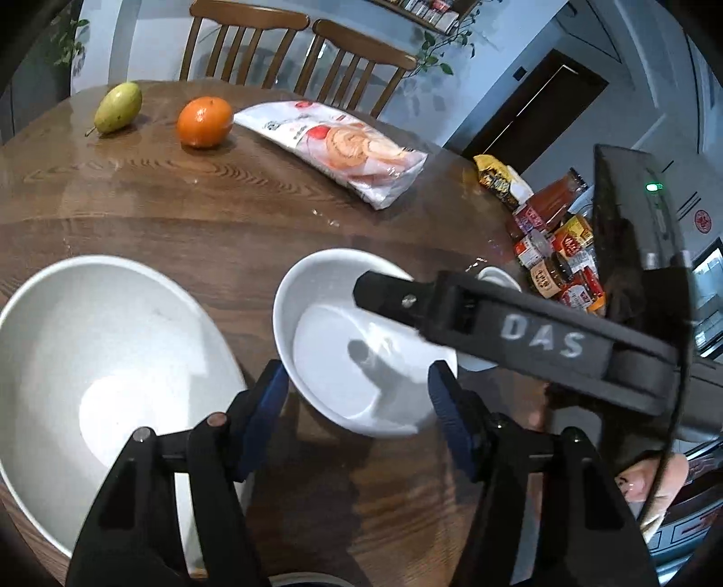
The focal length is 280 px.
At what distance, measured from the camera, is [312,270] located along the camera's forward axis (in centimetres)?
15.5

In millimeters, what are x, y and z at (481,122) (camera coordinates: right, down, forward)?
(1453, -2101, 2667)

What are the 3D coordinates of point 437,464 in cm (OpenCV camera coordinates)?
(5.5, 12.5, 17.1)

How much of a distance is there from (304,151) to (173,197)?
136 millimetres

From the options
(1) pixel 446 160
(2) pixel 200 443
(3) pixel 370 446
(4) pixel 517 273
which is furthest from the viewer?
(1) pixel 446 160

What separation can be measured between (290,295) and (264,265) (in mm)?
62

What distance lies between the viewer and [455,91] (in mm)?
1070

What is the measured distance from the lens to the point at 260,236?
20.3 cm

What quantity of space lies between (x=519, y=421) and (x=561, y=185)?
0.39 meters

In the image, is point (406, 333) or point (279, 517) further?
point (406, 333)

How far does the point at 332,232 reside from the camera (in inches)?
9.44

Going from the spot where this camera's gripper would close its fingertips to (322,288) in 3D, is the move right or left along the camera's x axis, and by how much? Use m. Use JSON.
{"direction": "left", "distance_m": 0.025}

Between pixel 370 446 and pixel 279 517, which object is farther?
pixel 370 446

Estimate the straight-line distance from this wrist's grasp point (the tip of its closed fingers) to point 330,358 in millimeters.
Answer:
45

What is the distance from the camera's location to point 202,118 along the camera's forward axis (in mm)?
186

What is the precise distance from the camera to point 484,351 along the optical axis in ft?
0.20

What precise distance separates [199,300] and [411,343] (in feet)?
0.46

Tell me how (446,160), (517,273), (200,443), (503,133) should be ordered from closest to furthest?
(200,443) < (517,273) < (446,160) < (503,133)

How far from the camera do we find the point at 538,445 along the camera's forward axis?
2.45 inches

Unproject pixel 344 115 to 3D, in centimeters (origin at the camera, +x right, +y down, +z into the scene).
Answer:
(-2.4, -24.1, 31.4)

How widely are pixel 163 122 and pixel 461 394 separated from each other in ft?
1.24

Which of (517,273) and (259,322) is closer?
(259,322)

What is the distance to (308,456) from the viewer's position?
0.14 m

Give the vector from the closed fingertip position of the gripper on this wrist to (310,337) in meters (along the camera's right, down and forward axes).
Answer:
(-0.033, -0.008, 0.041)

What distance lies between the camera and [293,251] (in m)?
0.21

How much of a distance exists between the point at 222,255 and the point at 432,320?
16.8 cm

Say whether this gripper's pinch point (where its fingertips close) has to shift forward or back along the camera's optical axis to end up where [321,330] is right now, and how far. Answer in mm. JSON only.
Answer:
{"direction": "forward", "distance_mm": 46}
